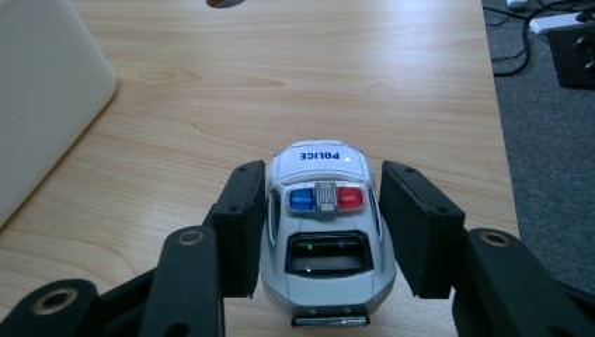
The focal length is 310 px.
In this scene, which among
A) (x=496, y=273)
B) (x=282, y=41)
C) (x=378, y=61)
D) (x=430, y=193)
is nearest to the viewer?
(x=496, y=273)

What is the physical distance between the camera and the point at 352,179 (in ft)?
0.276

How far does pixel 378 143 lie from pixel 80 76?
0.212m

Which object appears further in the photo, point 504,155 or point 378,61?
point 378,61

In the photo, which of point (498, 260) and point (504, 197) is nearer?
point (498, 260)

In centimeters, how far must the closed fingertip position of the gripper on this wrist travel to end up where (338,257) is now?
4.2

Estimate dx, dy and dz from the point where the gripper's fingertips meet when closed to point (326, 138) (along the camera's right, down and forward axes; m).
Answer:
(0.011, -0.026, 0.090)

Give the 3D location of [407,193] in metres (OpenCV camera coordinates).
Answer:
(0.029, 0.007, 0.080)

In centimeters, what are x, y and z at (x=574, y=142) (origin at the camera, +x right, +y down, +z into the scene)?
(81.5, -7.5, 88.9)

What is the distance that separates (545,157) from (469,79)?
88.1cm

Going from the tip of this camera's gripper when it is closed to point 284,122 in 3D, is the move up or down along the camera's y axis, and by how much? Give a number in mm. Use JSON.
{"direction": "up", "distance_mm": 38}

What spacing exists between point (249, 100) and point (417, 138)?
12.4 centimetres

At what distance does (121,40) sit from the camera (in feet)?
0.994

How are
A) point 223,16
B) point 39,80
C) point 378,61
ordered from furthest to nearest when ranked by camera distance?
point 223,16 > point 378,61 > point 39,80

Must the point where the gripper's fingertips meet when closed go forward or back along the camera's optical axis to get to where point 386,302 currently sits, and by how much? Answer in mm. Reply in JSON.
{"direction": "forward", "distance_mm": 31}

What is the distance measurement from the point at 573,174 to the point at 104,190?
1090mm

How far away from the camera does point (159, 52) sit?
28.2 centimetres

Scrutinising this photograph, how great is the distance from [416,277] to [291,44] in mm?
237

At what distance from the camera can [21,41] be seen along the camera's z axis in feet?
0.570

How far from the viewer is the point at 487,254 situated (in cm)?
6.2

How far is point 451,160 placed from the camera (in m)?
0.182

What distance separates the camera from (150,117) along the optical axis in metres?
0.234

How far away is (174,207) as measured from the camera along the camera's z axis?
7.33 inches

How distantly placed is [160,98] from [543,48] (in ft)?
4.575

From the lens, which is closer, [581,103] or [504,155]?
[504,155]

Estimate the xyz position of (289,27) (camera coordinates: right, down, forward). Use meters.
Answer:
(-0.007, -0.130, 0.281)

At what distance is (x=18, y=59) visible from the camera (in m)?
0.174
